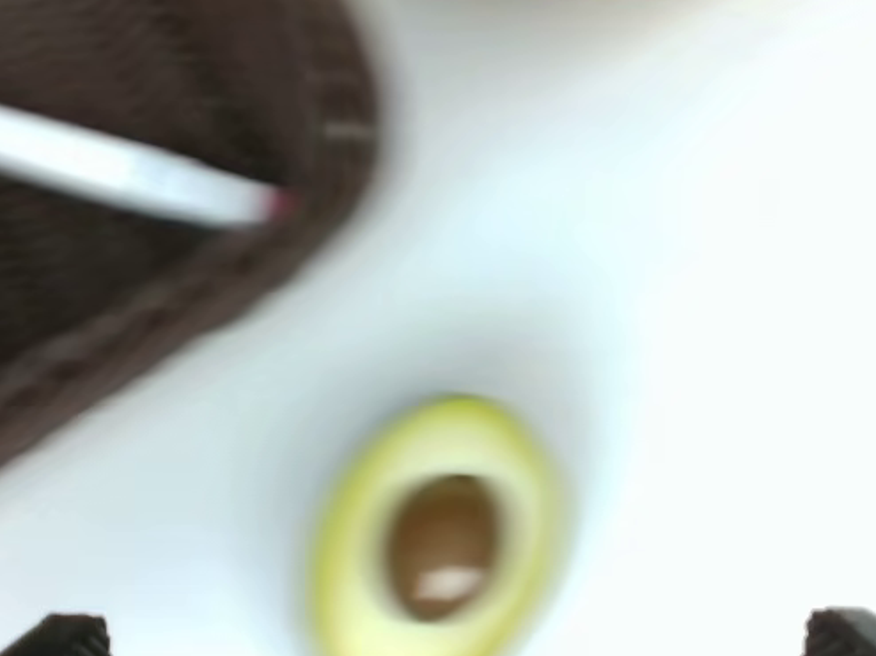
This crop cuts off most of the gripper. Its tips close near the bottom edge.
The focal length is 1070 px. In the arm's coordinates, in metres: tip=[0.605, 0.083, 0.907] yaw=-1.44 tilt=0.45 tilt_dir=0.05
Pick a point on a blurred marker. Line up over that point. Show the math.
Blurred marker: pixel (66, 151)
Spot straight below the gripper: (421, 534)
Offset right in the picture ≈ -0.094 m
Offset up in the picture ≈ 0.102 m
Picture right, in the arm's axes = (cos(yaw), sin(yaw)) = (cos(-1.44), sin(-1.44)) = (0.130, -0.991)
Picture up, in the arm's axes = (-sin(yaw), cos(yaw)) = (0.991, 0.130)
Move = offset right × picture right + offset up × picture up = -0.094 × (0.130, -0.991) + 0.102 × (0.991, 0.130) = (0.089, 0.106) m
New position = tip + move = (0.605, 0.083) + (0.089, 0.106) = (0.694, 0.189) m
Length of the move = √(0.089² + 0.106²) = 0.138 m
Lined up before the move (within 0.02 m)? 0.138 ≥ 0.02, so no
